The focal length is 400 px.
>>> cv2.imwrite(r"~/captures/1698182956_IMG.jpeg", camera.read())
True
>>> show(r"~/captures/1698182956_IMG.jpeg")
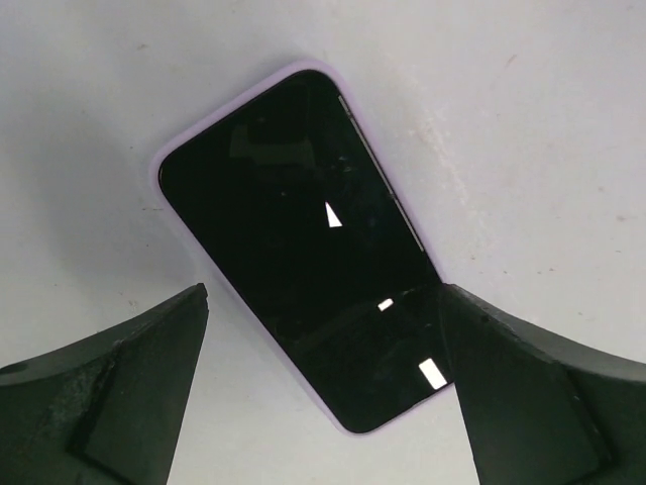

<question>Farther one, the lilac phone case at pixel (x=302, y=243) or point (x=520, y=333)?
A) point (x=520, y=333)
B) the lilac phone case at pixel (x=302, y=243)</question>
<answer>B</answer>
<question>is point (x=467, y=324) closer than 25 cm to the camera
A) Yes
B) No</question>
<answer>A</answer>
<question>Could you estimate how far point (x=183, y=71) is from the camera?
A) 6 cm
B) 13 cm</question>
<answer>B</answer>
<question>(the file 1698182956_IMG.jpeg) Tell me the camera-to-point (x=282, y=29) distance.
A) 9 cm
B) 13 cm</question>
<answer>B</answer>
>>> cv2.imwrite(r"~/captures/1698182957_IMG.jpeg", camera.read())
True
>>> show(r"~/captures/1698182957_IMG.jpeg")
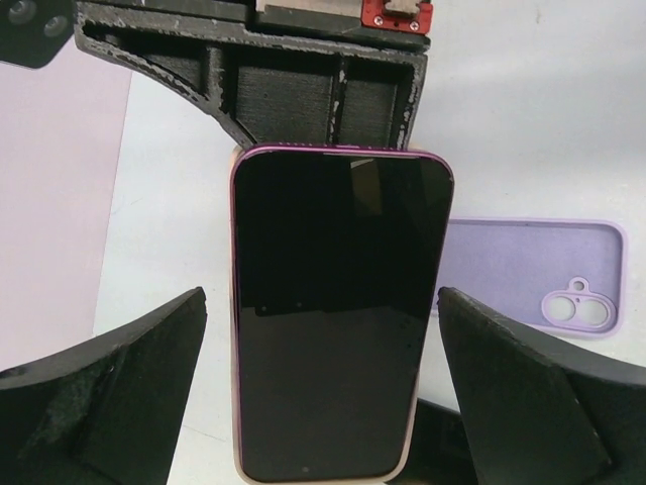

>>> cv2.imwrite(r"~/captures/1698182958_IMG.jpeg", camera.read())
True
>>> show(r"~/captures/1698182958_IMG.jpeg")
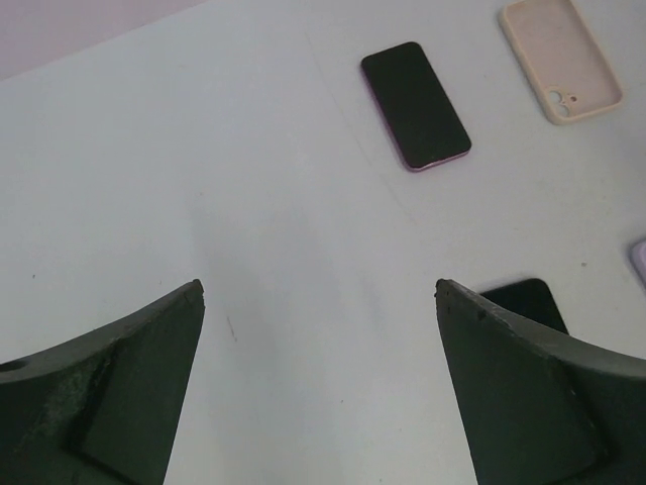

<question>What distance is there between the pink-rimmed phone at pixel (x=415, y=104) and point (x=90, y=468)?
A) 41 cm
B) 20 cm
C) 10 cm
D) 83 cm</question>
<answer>A</answer>
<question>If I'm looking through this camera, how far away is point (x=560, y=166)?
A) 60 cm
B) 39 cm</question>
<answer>B</answer>
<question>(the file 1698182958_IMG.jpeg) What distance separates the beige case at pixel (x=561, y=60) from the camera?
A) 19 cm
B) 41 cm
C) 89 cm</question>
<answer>B</answer>
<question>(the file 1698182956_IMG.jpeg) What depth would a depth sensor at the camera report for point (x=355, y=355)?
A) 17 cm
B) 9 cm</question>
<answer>A</answer>
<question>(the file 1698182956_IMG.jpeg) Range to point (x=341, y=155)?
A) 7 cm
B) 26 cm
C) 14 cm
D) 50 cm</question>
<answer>C</answer>
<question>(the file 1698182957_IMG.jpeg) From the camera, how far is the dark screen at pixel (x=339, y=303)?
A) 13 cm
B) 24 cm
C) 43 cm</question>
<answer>A</answer>
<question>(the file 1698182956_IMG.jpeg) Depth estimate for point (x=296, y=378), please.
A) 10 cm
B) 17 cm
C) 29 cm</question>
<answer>B</answer>
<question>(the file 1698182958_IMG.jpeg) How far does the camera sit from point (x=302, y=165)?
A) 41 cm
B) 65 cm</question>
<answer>A</answer>
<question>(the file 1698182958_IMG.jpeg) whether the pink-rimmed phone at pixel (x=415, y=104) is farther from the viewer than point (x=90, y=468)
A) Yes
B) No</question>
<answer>A</answer>
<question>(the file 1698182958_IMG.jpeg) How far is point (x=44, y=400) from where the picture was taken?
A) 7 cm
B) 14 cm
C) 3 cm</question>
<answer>A</answer>
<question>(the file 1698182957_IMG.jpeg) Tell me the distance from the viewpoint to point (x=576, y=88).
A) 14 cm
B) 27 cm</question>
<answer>B</answer>
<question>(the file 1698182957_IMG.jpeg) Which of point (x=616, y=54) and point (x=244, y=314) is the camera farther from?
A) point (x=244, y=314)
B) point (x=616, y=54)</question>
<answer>B</answer>
